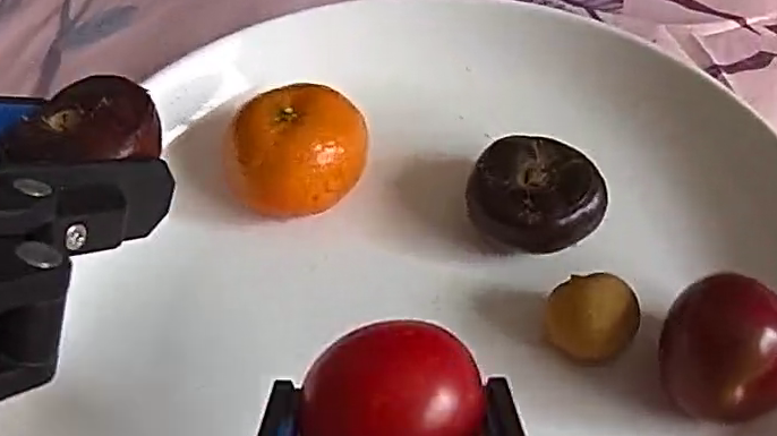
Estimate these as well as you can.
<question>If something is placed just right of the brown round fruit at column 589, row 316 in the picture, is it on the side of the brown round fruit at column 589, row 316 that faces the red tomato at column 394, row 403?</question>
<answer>no</answer>
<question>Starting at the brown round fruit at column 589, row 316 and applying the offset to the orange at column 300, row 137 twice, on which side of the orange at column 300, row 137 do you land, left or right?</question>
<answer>left</answer>
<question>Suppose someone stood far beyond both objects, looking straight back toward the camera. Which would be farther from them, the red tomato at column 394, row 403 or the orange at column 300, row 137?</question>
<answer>the red tomato</answer>
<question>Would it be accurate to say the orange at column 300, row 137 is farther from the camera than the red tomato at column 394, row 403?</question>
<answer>yes</answer>
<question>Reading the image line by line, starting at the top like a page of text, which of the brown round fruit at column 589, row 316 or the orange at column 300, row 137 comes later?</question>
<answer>the brown round fruit</answer>
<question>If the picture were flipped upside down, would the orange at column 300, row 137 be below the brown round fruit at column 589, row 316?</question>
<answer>yes</answer>
